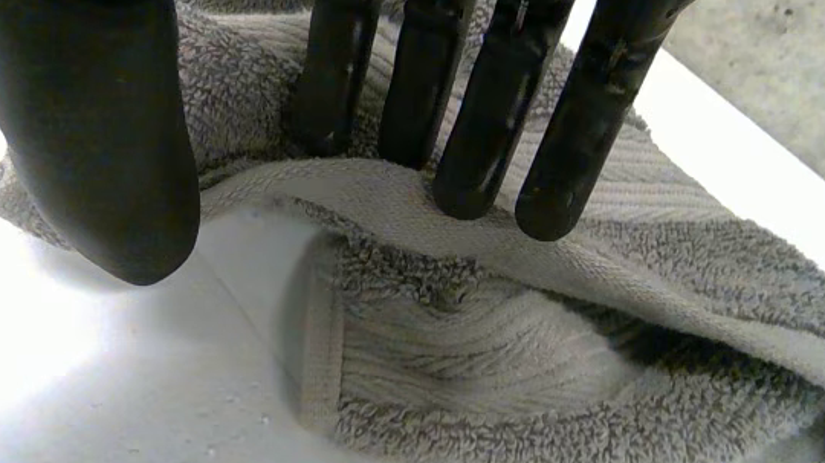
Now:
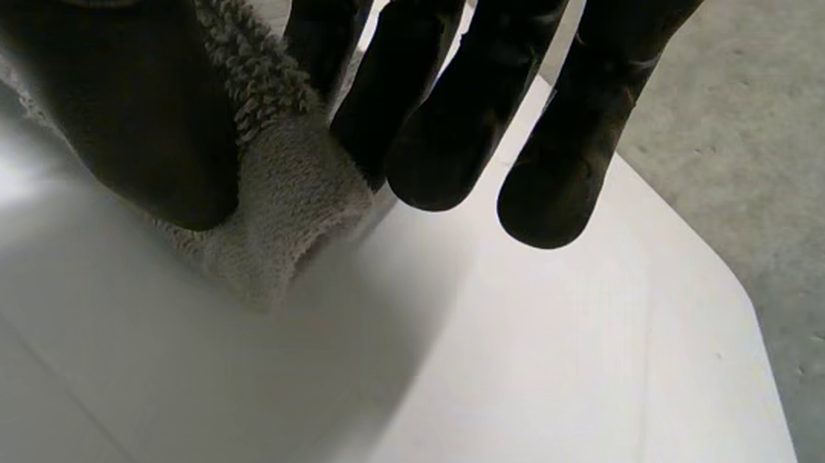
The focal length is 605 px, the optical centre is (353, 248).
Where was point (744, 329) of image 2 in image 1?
out of view
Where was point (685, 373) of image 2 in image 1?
out of view
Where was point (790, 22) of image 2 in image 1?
out of view
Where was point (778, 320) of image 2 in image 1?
out of view
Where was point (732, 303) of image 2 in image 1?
out of view
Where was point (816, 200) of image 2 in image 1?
out of view
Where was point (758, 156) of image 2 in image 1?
out of view
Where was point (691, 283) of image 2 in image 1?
out of view
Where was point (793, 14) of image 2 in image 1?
out of view
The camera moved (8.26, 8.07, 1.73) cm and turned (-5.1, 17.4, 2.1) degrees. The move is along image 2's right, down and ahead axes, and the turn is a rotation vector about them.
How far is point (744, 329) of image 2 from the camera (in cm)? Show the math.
Match in image 1: out of view, so can't triangulate
Depth by eye ≈ 45.1 cm
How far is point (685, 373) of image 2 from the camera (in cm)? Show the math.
Match in image 1: out of view, so can't triangulate
Depth by eye ≈ 31.2 cm
